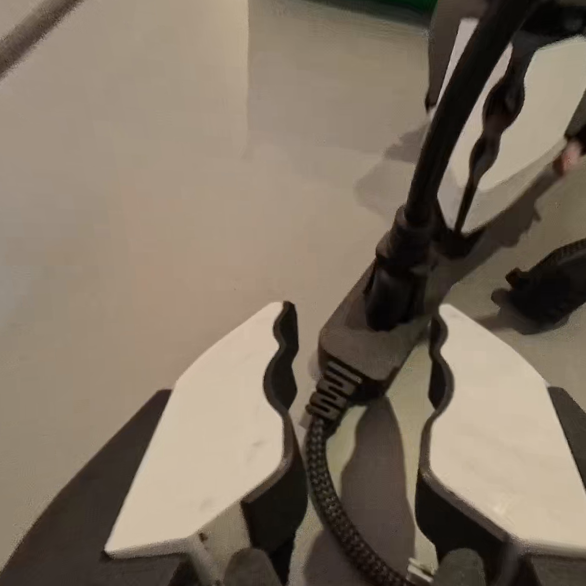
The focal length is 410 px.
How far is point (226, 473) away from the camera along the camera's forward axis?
0.240 ft

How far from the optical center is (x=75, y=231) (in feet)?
0.805

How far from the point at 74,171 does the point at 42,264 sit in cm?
6.4

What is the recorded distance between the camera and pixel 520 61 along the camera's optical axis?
189 mm

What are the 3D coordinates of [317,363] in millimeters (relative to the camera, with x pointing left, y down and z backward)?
(-14, 35, -196)

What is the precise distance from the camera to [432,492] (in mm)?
64

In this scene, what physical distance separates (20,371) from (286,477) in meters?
0.175

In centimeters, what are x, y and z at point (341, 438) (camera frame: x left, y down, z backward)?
(-2.3, 6.5, -17.6)

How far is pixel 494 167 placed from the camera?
0.572ft

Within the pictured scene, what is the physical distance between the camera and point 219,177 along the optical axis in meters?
0.265

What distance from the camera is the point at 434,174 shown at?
0.398 feet

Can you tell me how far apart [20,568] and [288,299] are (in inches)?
6.38

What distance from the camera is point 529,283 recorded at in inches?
7.40

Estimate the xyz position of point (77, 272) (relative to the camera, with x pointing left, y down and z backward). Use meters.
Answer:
(0.103, -0.008, -0.231)

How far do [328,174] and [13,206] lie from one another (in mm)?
171

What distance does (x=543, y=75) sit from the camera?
0.561ft
